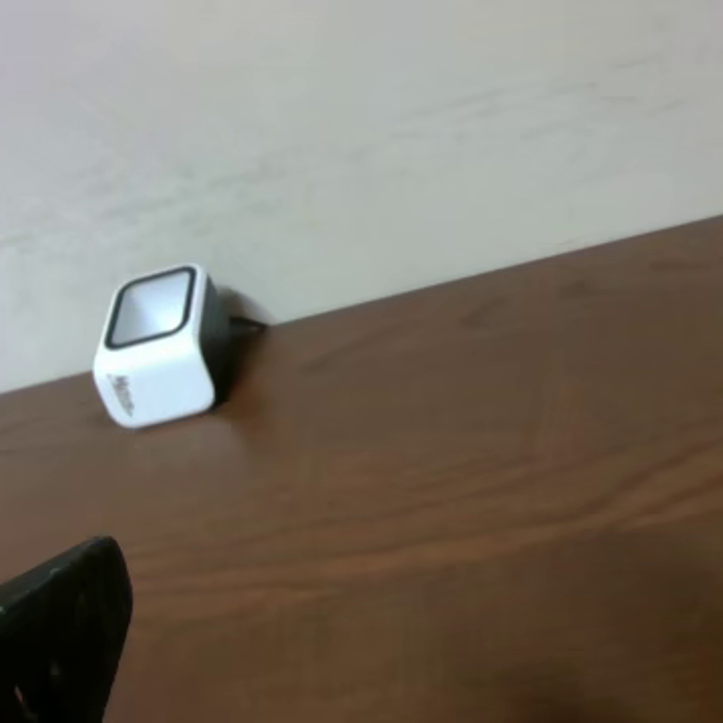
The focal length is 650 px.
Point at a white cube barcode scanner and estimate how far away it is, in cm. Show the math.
Position in the image: (163, 358)
Edge pixels: (94, 363), (231, 329)
Size in the image = sqrt((231 - 94)**2 + (363 - 329)**2) = 141 px
Real size ~ 10.9 cm
Depth = focal length * real size / size in the image = 650 * 10.9 / 141 = 50.2 cm
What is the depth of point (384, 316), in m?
0.579
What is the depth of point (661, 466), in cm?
34.0
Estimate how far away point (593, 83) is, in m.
0.523
